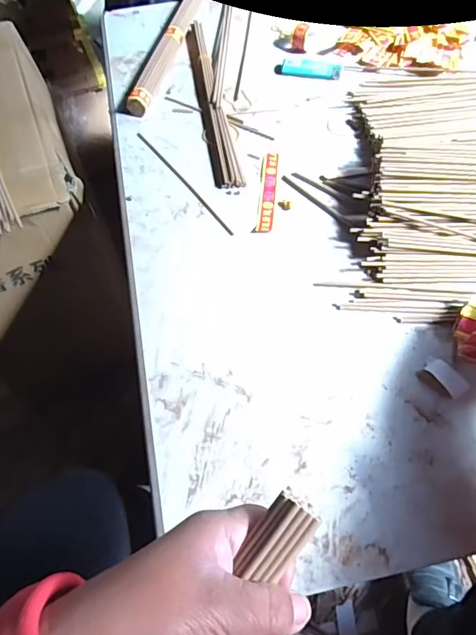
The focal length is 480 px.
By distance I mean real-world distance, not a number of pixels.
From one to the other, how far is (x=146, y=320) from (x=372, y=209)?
9.63 inches

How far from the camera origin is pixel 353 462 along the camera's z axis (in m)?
0.380

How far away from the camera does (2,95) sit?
678mm

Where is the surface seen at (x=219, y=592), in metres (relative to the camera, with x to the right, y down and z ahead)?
(-0.008, 0.125, 0.218)

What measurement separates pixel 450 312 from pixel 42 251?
0.506 meters

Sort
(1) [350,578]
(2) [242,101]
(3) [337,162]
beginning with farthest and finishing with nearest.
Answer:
(2) [242,101]
(3) [337,162]
(1) [350,578]

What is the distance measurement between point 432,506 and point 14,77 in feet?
2.520

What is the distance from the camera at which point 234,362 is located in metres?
0.426

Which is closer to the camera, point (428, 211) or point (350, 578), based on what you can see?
point (350, 578)

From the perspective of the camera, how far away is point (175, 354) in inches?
16.99

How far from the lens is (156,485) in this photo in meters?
0.375

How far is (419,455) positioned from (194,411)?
18.5 cm

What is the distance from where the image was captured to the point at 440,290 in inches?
17.88

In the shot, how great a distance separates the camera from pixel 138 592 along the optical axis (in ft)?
0.704

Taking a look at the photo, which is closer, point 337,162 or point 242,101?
point 337,162

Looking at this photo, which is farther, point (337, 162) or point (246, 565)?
point (337, 162)

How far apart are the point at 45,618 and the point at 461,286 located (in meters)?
0.414

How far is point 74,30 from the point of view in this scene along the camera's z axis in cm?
117.4

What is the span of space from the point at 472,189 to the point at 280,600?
417 millimetres

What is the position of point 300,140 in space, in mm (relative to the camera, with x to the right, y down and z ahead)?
(74, -210, 568)

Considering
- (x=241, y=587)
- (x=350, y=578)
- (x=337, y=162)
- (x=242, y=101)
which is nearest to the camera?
(x=241, y=587)

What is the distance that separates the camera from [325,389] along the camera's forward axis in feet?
1.346

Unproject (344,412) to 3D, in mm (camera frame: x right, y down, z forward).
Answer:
(88, 79, 400)
